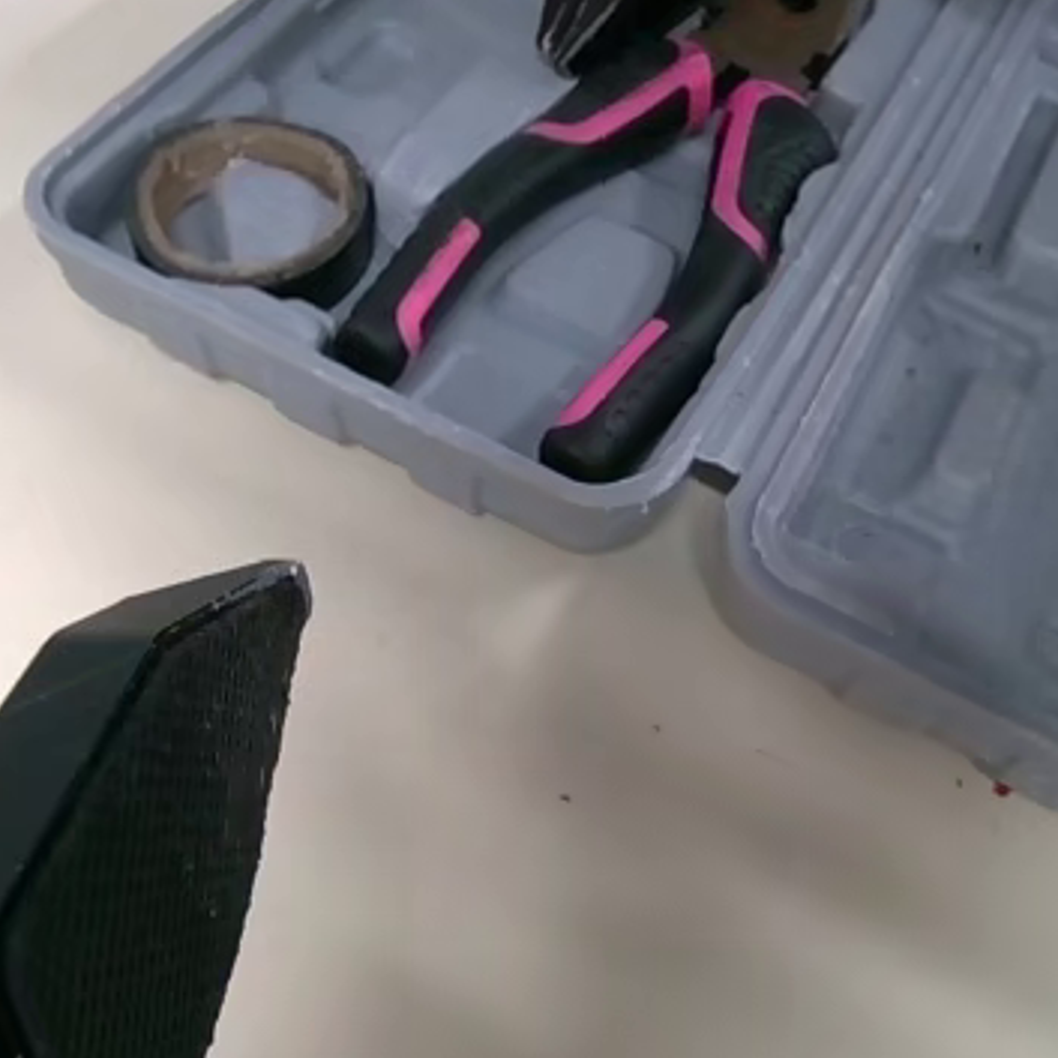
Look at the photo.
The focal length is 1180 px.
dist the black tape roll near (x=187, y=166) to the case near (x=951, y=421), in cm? about 14.5 centimeters
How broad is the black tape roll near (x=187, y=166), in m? about 0.042 meters
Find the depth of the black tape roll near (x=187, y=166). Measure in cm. about 21.5 centimeters
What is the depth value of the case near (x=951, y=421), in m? about 0.205 meters
